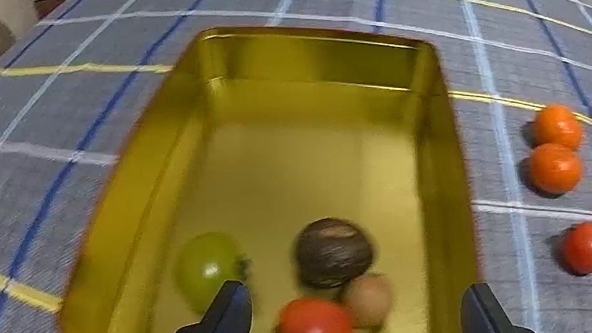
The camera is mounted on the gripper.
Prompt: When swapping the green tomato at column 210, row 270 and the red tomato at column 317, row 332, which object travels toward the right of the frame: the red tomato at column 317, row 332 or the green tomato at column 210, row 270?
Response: the green tomato

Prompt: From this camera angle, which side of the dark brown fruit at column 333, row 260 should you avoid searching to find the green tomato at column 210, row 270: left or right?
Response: right

